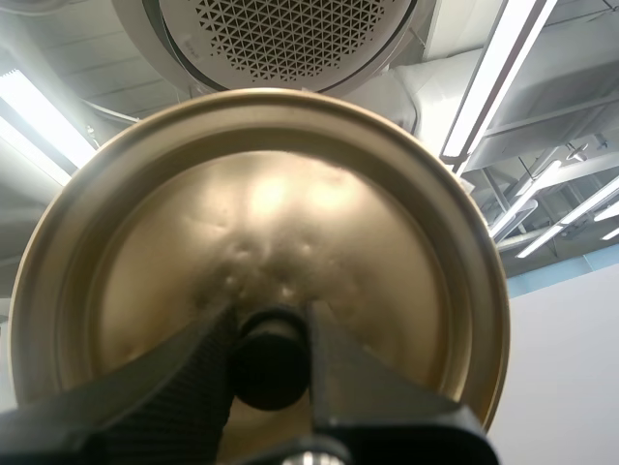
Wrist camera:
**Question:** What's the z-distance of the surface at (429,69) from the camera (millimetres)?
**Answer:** 2239

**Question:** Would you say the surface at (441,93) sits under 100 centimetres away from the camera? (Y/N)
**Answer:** N

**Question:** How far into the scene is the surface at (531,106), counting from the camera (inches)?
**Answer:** 93.4

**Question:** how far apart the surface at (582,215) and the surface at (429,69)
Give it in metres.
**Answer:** 4.097

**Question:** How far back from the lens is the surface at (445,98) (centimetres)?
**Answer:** 215.0

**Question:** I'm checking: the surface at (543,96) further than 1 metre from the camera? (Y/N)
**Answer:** Y

